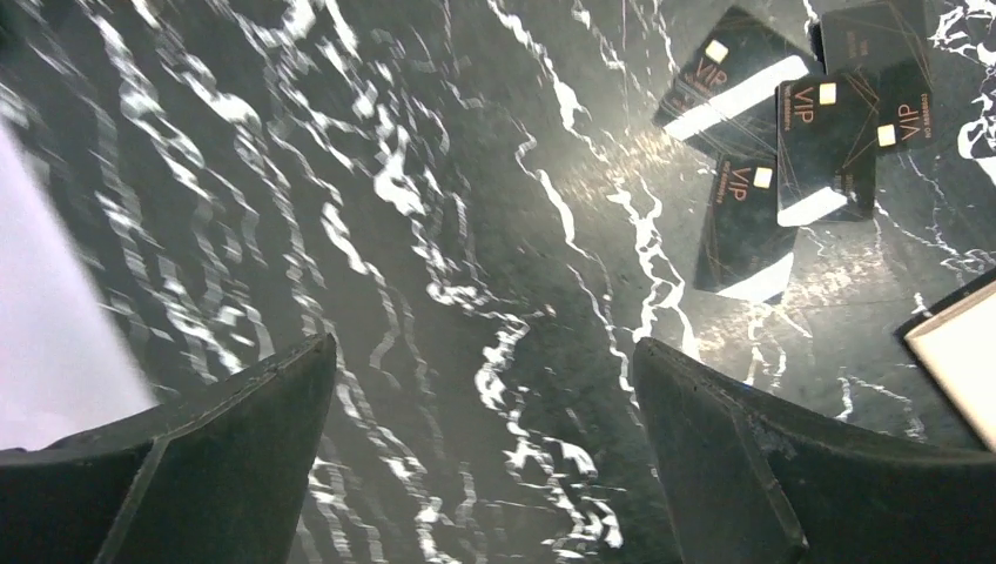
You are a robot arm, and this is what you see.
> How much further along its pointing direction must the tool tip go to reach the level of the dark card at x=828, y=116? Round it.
The dark card at x=828, y=116: 19 cm.
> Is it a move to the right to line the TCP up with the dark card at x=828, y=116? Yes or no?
yes
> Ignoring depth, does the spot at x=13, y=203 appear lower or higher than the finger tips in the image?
The spot at x=13, y=203 is higher in the image.
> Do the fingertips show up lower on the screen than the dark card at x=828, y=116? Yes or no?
Yes.
